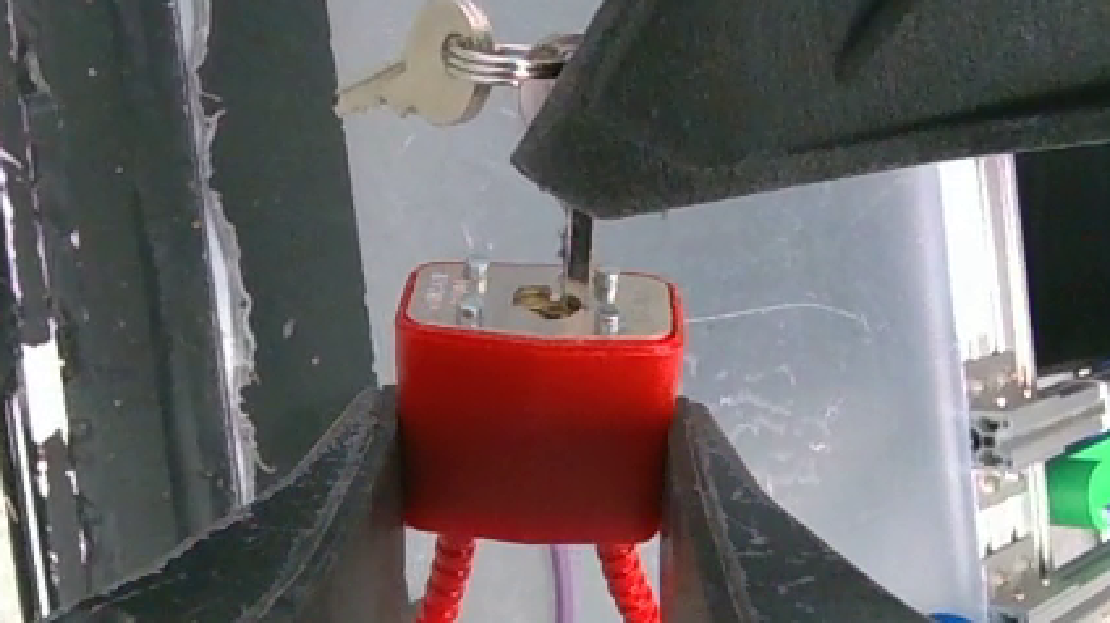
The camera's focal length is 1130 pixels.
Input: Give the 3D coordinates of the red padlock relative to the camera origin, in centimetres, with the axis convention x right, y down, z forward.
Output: (-0.6, 0.8, 12.8)
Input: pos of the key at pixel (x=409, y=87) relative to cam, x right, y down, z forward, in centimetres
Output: (-2.1, -2.3, 12.9)
